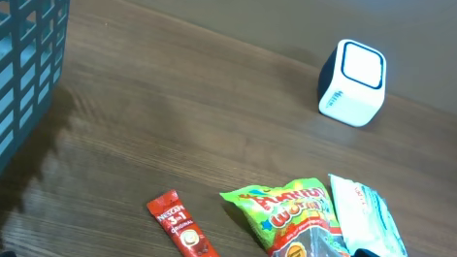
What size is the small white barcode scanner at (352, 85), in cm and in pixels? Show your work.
Physical size: about 13.6 cm
Edge pixels: (339, 119), (368, 46)
Size in pixels = sqrt((368 - 339)^2 + (119 - 46)^2) = 79 px
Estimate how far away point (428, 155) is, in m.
0.526
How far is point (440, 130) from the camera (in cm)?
59.7
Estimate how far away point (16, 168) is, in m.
0.307
